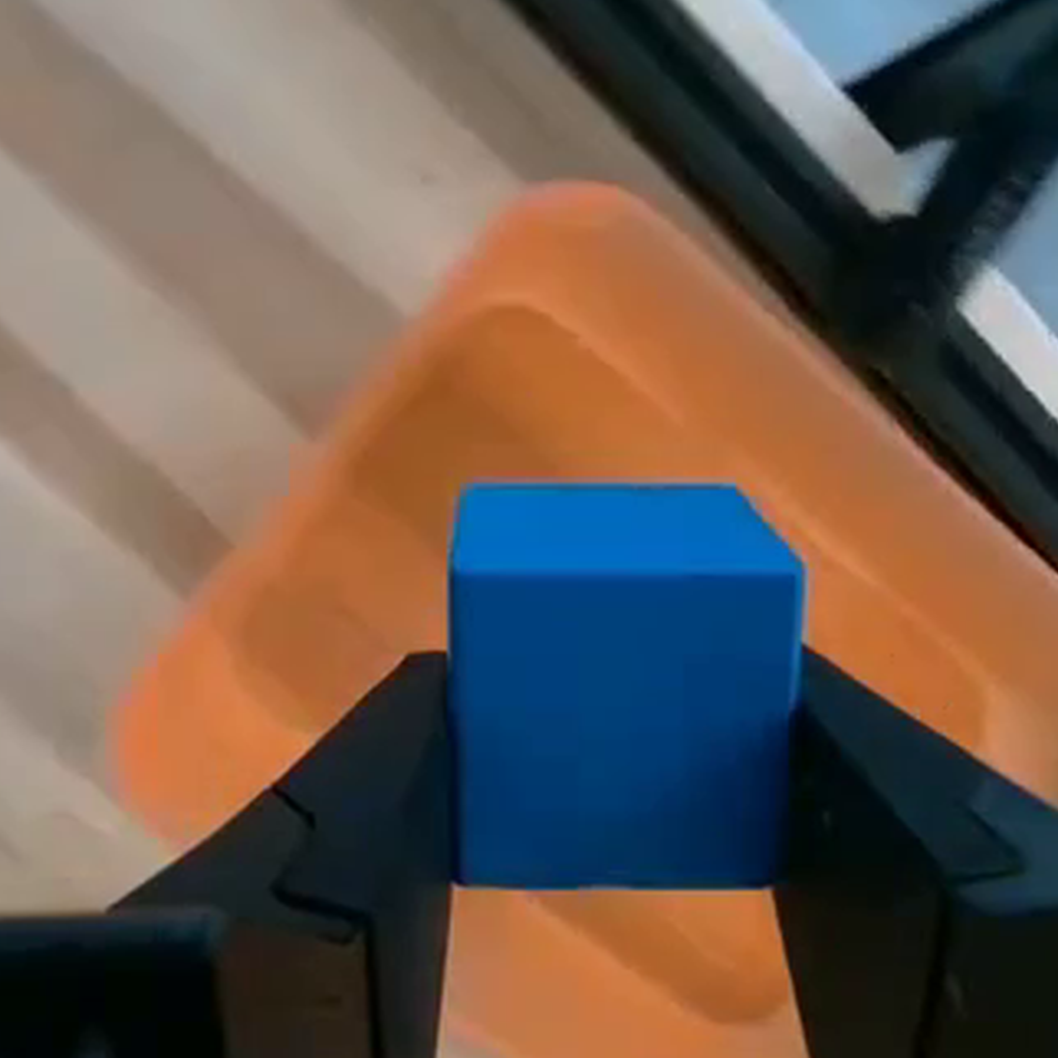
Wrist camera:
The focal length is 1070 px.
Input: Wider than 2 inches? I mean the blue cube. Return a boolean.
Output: false
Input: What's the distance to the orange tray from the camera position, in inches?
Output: 9.5 inches
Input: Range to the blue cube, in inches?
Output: 3.5 inches
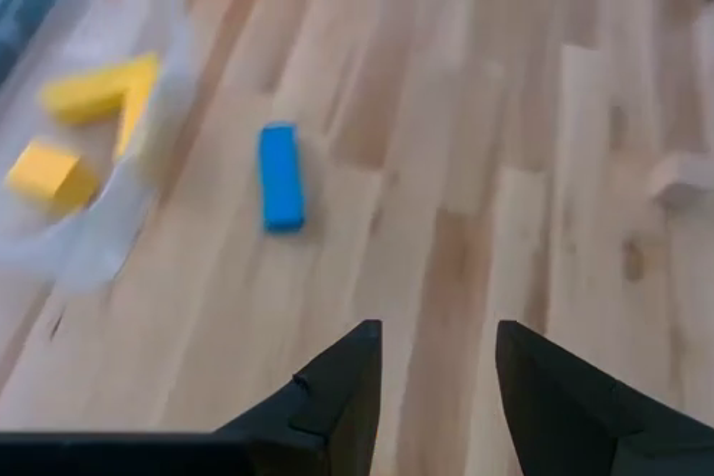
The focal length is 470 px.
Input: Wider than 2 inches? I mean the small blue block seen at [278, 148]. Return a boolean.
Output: false
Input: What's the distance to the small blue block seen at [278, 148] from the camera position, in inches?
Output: 12.5 inches
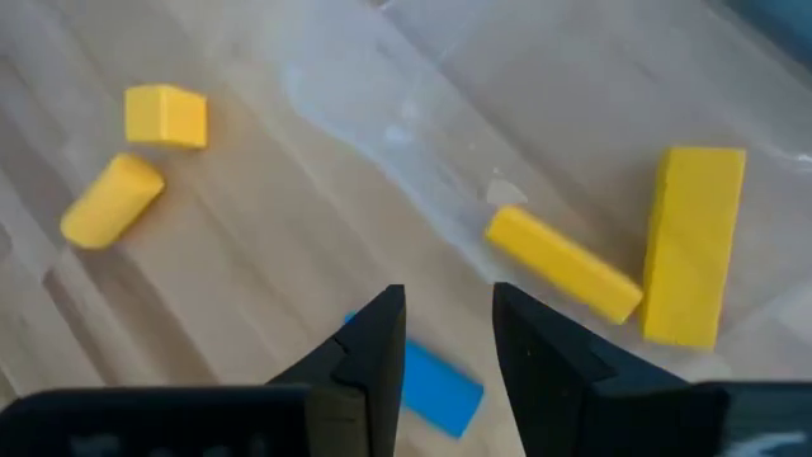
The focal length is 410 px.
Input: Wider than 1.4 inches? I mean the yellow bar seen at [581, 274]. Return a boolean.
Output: false
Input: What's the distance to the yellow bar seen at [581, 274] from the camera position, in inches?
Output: 6.1 inches
